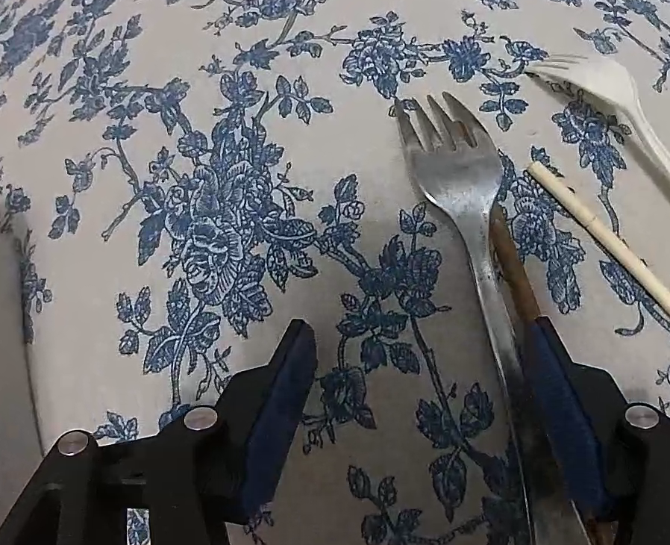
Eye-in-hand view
Operator: If I'm looking through this camera, how far away is the floral-clothed table at <196, 19>? Reply in plain English.
Robot: Roughly 18.9 centimetres.
Operator: From this vantage point, how far off is the steel fork at <465, 228>? Reply in plain English.
Robot: Looks like 13.6 centimetres.
Operator: Is the camera more than 30 centimetres away from the spot at pixel <293, 490>? Answer yes or no.
Robot: No
Operator: Does the spot at pixel <235, 312> fall at a range of less than 20 centimetres from the camera? Answer yes or no.
Robot: Yes
Operator: what is distance between the steel fork at <465, 228> and the floral-clothed table at <196, 19>
Reply in plain English.
Robot: My estimate is 16.1 centimetres.
